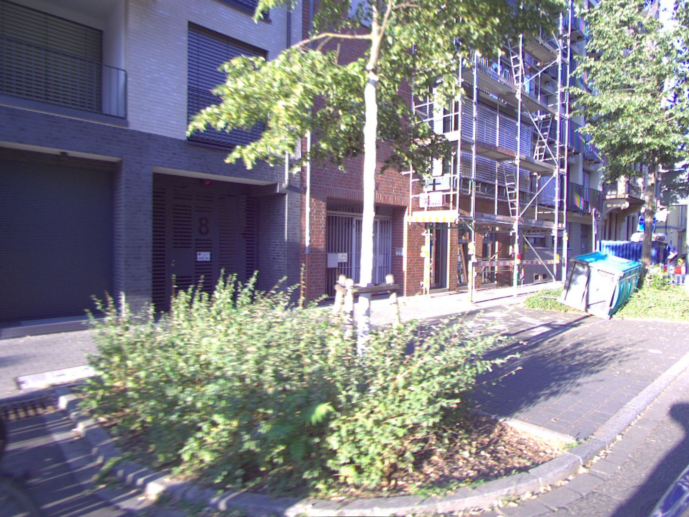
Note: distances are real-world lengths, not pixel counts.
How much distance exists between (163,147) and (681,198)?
1485 cm

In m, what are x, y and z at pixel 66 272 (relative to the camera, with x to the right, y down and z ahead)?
(-4.88, 0.24, 7.67)

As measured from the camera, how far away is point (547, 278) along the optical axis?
767 inches

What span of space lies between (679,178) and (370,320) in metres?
11.6

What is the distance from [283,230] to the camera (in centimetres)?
1012

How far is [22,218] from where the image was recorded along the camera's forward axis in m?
7.22

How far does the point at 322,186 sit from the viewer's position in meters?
10.6

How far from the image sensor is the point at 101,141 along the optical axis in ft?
24.3

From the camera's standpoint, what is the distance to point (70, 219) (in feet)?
25.2

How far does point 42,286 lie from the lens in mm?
7444

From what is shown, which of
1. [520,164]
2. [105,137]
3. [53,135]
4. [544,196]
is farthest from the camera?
[544,196]

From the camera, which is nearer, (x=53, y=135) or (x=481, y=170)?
(x=53, y=135)

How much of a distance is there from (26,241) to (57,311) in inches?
49.3

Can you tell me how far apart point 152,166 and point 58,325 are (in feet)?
10.1

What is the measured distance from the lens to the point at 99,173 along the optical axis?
7.95 m

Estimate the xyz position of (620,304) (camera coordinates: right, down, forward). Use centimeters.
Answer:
(667, 108, 1010)

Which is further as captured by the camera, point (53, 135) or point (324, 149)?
point (53, 135)

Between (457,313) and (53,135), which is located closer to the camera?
(53,135)

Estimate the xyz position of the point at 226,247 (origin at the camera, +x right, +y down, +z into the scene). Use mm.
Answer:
(-2812, -247, 10324)

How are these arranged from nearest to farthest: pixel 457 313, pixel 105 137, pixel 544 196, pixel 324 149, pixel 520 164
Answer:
pixel 324 149, pixel 105 137, pixel 457 313, pixel 520 164, pixel 544 196

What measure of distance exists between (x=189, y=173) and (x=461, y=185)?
309 inches

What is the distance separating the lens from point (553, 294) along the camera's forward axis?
36.4 feet

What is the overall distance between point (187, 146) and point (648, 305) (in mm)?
10792
